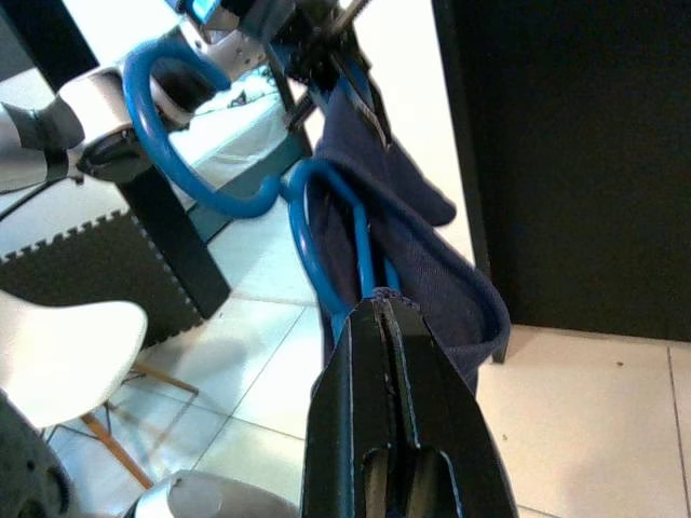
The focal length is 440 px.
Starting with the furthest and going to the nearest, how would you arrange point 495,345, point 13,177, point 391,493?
1. point 13,177
2. point 495,345
3. point 391,493

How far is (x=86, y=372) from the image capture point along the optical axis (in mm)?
965

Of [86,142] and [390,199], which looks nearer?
[390,199]

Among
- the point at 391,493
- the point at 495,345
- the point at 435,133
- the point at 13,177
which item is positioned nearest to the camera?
the point at 391,493

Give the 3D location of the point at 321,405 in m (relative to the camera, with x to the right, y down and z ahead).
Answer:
(-0.004, 0.026, 0.072)

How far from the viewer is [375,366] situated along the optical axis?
2.96 inches

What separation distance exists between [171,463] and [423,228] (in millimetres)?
1108

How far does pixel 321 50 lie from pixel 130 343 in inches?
38.57

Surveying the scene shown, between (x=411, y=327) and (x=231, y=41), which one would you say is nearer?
(x=411, y=327)

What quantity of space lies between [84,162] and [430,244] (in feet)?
0.939

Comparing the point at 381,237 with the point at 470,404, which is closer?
the point at 470,404

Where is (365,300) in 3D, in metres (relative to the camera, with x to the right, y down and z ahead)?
(0.005, 0.011, 0.099)

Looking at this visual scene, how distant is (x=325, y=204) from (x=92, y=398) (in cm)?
97.9

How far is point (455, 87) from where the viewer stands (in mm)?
752

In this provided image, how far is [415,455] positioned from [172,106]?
0.320m

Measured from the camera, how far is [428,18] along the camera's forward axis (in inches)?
27.99

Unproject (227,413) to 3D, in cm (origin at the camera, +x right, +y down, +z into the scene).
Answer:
(-30.5, 41.8, 111.0)

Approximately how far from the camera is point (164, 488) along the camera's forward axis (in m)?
0.317

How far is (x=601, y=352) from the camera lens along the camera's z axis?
3.150 ft

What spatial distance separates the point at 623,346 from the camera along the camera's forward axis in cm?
95.1

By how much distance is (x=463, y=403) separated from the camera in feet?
0.231

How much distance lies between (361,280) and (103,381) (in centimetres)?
99.9

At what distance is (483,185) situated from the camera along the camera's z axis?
872 millimetres
